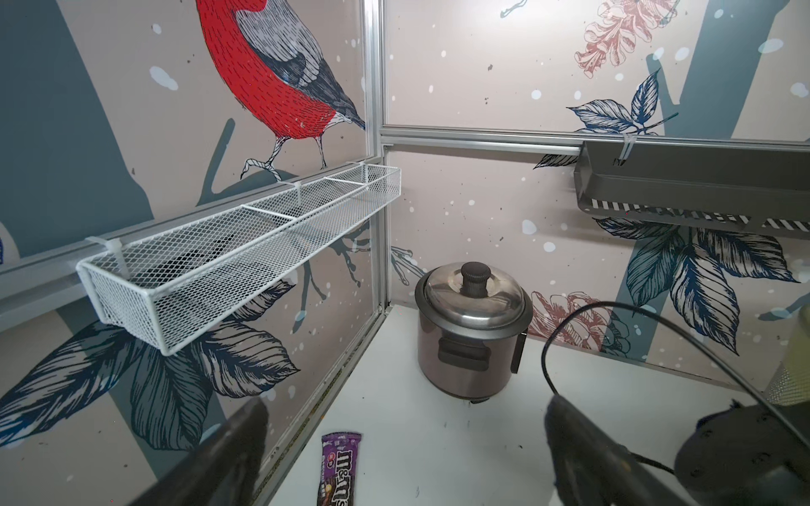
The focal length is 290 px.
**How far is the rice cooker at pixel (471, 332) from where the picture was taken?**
The camera is 0.434 m from the rice cooker at pixel (471, 332).

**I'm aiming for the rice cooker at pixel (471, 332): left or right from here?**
For the rice cooker at pixel (471, 332), it's right.

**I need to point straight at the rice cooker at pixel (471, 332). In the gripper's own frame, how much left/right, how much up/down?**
The alignment correction needed for the rice cooker at pixel (471, 332) in the tool frame is 0.105 m right and 0.216 m down.

